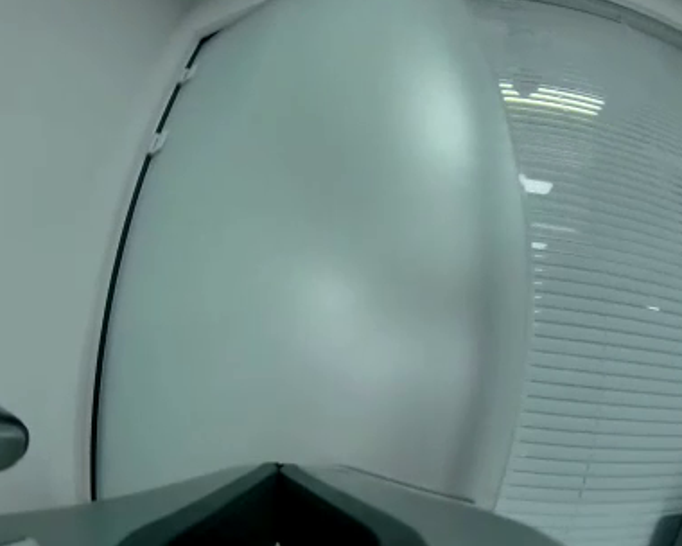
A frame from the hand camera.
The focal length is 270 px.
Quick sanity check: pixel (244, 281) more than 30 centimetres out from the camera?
yes
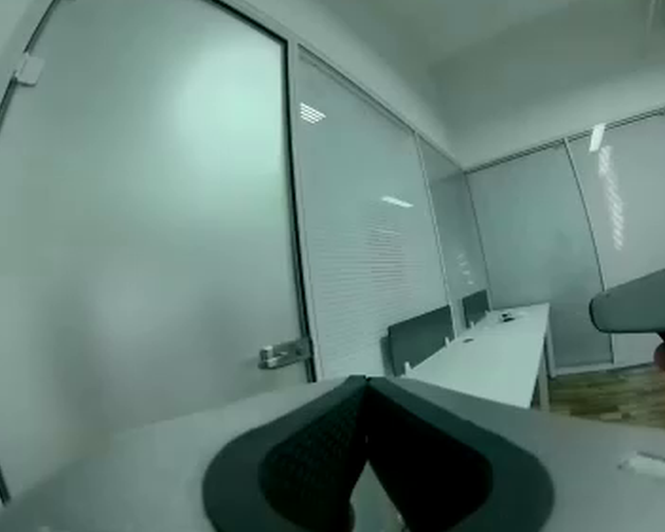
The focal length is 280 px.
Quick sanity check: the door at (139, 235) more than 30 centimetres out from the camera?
yes
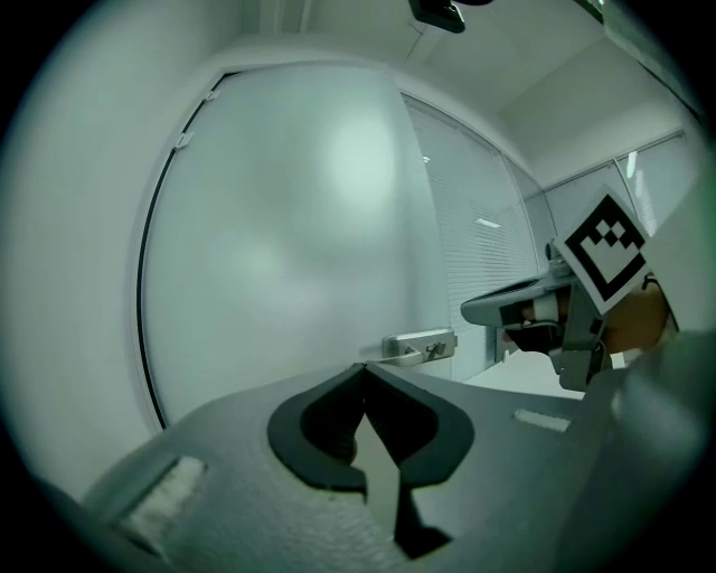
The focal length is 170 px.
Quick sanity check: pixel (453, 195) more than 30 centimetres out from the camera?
yes
